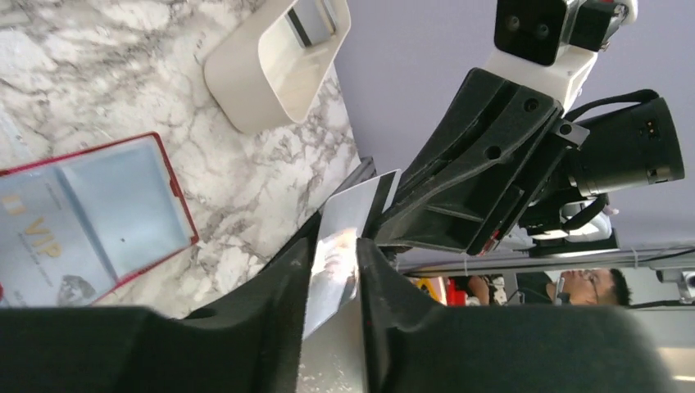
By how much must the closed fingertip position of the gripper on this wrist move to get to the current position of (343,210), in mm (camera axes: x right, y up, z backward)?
(4, 14, -6)

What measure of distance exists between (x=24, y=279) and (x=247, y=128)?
0.842 feet

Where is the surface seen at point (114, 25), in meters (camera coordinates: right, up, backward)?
(-0.199, 0.147, -0.295)

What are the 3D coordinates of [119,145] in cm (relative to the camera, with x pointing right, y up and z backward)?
(-17.5, 4.2, -26.6)

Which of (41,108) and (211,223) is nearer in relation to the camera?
(41,108)

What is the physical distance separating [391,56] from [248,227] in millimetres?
489

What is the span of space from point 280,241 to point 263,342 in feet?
1.39

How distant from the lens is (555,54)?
199 millimetres

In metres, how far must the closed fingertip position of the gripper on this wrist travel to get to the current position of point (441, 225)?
0.09

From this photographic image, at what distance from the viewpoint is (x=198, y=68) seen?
0.38m

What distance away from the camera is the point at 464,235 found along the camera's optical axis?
216 mm

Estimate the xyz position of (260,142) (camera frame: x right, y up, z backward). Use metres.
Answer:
(-0.119, 0.077, -0.466)

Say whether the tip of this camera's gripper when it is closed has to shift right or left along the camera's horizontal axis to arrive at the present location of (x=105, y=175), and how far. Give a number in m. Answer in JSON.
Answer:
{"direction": "left", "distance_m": 0.168}

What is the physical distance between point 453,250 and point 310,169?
1.310 ft

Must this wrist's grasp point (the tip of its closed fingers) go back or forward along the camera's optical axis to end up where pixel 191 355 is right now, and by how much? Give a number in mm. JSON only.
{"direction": "back", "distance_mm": 105}

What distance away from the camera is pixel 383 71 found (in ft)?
2.44

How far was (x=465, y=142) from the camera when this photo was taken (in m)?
0.20

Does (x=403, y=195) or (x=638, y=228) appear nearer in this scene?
(x=403, y=195)

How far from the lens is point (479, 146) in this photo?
19.0 cm

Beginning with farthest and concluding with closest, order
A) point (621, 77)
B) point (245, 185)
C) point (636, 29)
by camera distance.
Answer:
point (621, 77) > point (636, 29) > point (245, 185)

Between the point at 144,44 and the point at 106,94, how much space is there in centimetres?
6.9

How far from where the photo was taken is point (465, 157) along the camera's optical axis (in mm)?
189

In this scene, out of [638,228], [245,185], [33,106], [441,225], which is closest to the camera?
[441,225]

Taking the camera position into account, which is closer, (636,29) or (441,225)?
(441,225)

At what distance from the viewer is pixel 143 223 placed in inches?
10.87

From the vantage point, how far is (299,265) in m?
0.11

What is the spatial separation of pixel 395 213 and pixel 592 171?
0.17 metres
